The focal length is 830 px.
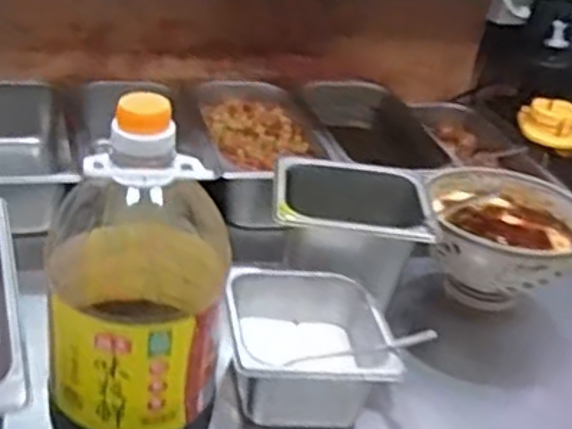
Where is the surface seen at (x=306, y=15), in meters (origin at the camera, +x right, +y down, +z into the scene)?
(0.026, -0.306, 1.344)

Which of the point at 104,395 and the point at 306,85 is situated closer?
the point at 104,395

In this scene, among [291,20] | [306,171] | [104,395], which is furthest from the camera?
[291,20]

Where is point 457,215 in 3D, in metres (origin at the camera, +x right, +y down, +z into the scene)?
(0.202, 0.004, 1.064)

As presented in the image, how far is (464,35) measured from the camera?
1.44m

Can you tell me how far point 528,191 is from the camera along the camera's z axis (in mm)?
1103

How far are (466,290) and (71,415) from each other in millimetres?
555

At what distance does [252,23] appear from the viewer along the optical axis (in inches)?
52.80

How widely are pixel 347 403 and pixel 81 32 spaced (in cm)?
76.0

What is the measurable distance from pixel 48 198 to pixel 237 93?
40.2 cm

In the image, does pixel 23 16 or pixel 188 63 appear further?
pixel 188 63

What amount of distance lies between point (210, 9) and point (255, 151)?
0.24m

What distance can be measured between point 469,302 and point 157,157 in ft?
1.85

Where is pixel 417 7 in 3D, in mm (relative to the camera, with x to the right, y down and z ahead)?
(196, -319, 1388)

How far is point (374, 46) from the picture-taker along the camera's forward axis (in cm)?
141.1

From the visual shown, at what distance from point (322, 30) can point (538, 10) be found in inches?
12.57

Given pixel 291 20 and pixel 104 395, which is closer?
pixel 104 395

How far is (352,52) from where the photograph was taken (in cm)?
141.2

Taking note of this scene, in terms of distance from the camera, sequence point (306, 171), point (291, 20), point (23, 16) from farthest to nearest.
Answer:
point (291, 20)
point (23, 16)
point (306, 171)

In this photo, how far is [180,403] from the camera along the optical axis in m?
0.69

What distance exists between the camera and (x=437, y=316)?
43.59 inches

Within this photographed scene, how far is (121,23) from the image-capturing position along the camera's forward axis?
1.29m

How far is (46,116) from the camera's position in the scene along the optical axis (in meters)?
1.29
